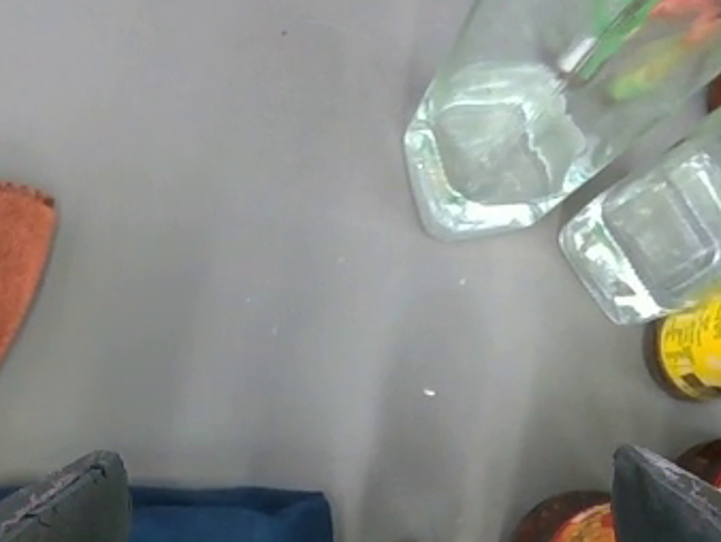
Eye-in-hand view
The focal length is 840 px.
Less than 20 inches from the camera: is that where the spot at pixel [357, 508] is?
Yes
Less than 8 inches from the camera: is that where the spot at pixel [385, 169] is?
No
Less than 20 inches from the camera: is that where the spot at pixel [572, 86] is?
Yes
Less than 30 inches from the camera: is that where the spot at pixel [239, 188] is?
Yes
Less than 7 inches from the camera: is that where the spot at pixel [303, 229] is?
No
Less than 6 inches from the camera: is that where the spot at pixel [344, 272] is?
No
